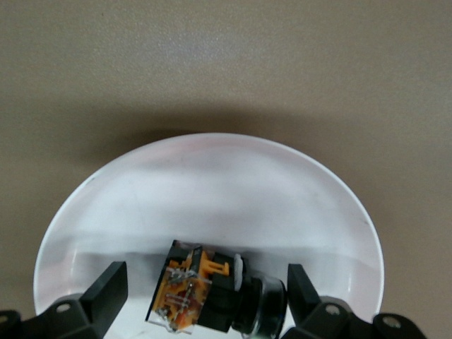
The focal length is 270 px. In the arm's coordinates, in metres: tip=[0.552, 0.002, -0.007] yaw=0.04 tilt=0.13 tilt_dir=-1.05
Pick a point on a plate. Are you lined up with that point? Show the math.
Plate: pixel (251, 197)
Spot straight below the gripper: (209, 270)
Gap right in the picture ≈ 0.024 m
Gap up in the picture ≈ 0.047 m
Picture right, in the arm's axes = (cos(yaw), sin(yaw)) = (cos(0.04), sin(0.04)) = (0.999, 0.040)
Picture up, in the arm's axes = (-sin(yaw), cos(yaw)) = (-0.040, 0.999)
Move = gap right · picture right + gap up · picture up = 0.024 · (0.999, 0.040) + 0.047 · (-0.040, 0.999) = (0.022, 0.048) m
Target = tip + move = (0.552, 0.002) + (0.022, 0.048) = (0.574, 0.050) m
Distance to move = √(0.022² + 0.048²) = 0.053 m
Lined up (within 0.02 m)? 0.053 ≥ 0.02, so no
